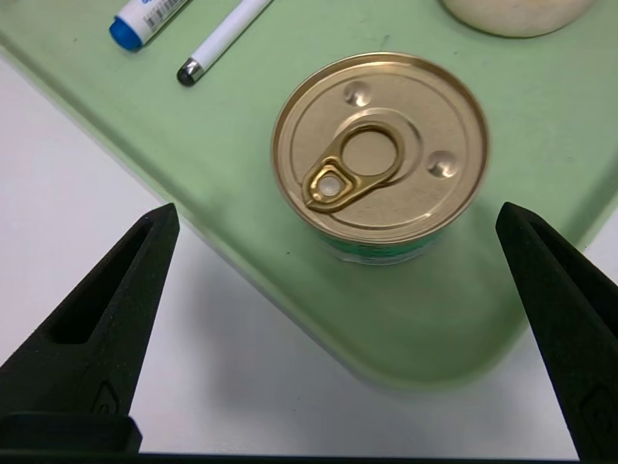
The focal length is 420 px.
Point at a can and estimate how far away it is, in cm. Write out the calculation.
Position in the image: (381, 137)
Edge pixels: (307, 222), (453, 76)
Size in pixels = sqrt((453 - 307)**2 + (222 - 76)**2) = 206 px
Physical size ~ 6.1 cm
Depth = focal length * physical size / size in pixels = 420 * 6.1 / 206 = 12.4 cm
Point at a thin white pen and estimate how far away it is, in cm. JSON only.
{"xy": [232, 21], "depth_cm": 19.3}
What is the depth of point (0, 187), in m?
0.186
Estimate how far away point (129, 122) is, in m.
0.188
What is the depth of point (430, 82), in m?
0.124
